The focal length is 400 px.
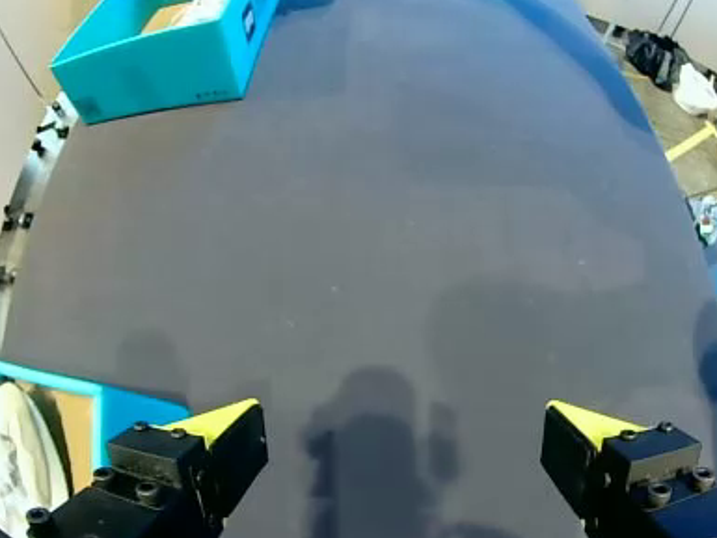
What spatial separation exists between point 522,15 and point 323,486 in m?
0.823

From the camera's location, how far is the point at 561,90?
510mm

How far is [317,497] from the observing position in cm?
31.3

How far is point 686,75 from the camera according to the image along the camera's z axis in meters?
1.487

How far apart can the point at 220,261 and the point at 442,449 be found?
11.56 inches

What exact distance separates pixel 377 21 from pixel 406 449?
2.107 ft

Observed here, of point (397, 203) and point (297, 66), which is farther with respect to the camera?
point (297, 66)

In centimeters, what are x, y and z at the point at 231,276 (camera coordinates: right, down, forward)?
(-13.4, 0.8, 40.2)

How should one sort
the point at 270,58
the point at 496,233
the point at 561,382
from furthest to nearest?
the point at 270,58 > the point at 496,233 > the point at 561,382

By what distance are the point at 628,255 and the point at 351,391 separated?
0.357 m

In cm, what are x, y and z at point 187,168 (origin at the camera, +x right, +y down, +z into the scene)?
(-22.4, -12.6, 46.4)

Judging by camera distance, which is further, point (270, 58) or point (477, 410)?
point (270, 58)

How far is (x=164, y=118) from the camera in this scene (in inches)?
19.94

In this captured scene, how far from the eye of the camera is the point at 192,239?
1.384ft

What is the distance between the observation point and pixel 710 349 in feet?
1.107

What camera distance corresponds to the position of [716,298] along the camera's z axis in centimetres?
36.2

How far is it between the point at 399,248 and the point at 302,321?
0.124 m

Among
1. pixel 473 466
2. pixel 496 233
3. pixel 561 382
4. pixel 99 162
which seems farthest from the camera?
pixel 99 162

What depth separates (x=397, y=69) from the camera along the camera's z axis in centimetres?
52.5

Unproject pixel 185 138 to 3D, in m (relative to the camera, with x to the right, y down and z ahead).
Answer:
(-0.243, -0.175, 0.486)

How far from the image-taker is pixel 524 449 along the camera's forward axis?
32.0 centimetres

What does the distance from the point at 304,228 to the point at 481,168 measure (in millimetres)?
221

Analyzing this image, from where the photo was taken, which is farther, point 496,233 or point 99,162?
point 99,162
